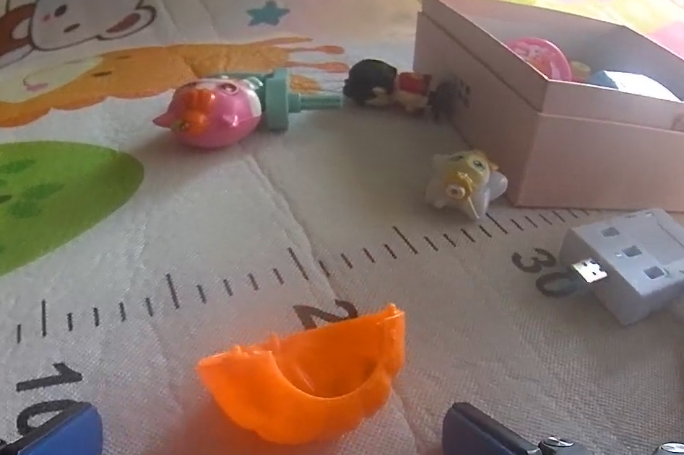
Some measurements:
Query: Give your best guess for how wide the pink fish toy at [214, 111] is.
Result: 5.1cm
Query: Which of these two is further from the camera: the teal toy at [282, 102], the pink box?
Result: the teal toy
